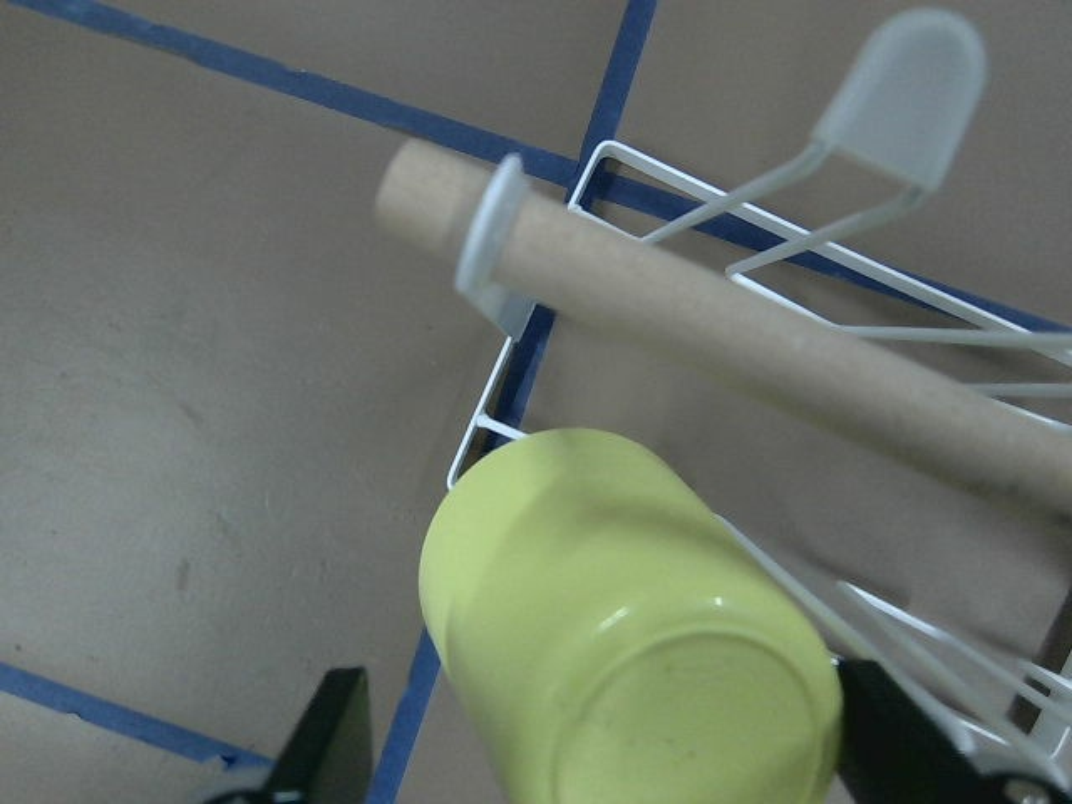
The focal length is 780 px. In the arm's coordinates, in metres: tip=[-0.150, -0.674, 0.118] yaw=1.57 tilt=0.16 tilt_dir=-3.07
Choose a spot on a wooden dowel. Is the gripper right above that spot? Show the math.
Wooden dowel: pixel (754, 335)
Where the gripper would land: (596, 682)
Gap right in the picture ≈ 0.020 m
Gap up in the picture ≈ 0.064 m
Picture right, in the arm's axes = (cos(yaw), sin(yaw)) = (cos(1.57), sin(1.57)) = (0.001, 1.000)
Picture up, in the arm's axes = (-sin(yaw), cos(yaw)) = (-1.000, 0.001)
Move = gap right × picture right + gap up × picture up = 0.020 × (0.001, 1.000) + 0.064 × (-1.000, 0.001) = (-0.064, 0.020) m
New position = tip + move = (-0.150, -0.674) + (-0.064, 0.020) = (-0.214, -0.654) m
Length of the move = √((-0.064)² + 0.020²) = 0.067 m
Lined up (within 0.02 m)? 0.067 ≥ 0.02, so no
